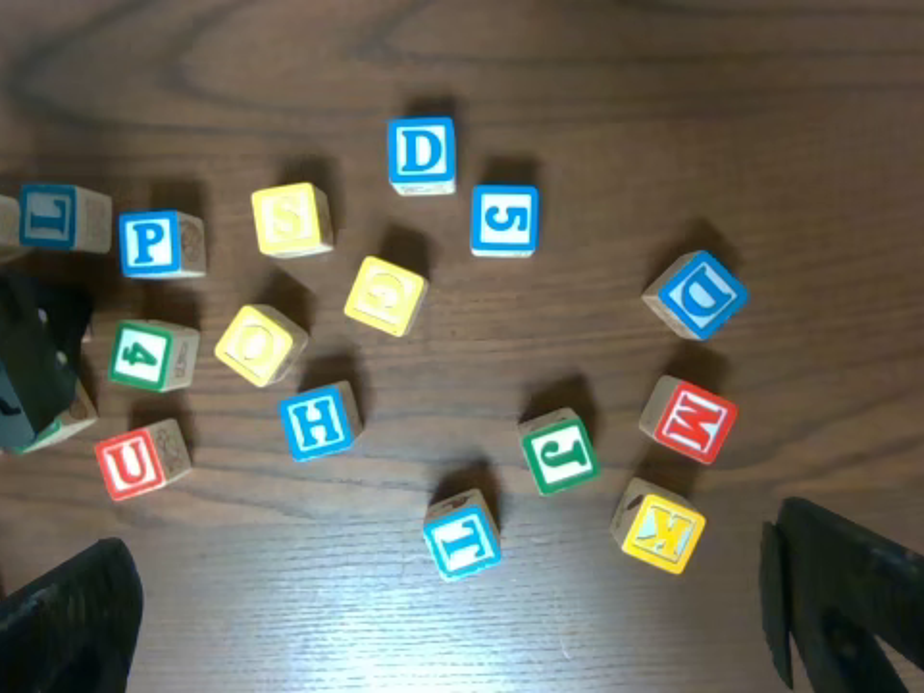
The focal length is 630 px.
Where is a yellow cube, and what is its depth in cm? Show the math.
Pixel: (389, 289)
Endpoints: (354, 283), (416, 309)
Size in the image = sqrt((416 - 354)**2 + (309 - 283)**2) = 67 px
True size ~ 3.2 cm
Distance from the camera = focal length * true size / size in the image = 630 * 3.2 / 67 = 30.1 cm
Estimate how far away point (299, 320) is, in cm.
32.9
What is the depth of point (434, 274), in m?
0.32
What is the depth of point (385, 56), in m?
0.32
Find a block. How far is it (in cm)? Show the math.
Pixel: (697, 297)
Endpoints: (668, 269), (723, 323)
Size in the image = sqrt((723 - 668)**2 + (323 - 269)**2) = 77 px
True size ~ 3.5 cm
Distance from the camera = focal length * true size / size in the image = 630 * 3.5 / 77 = 28.6 cm
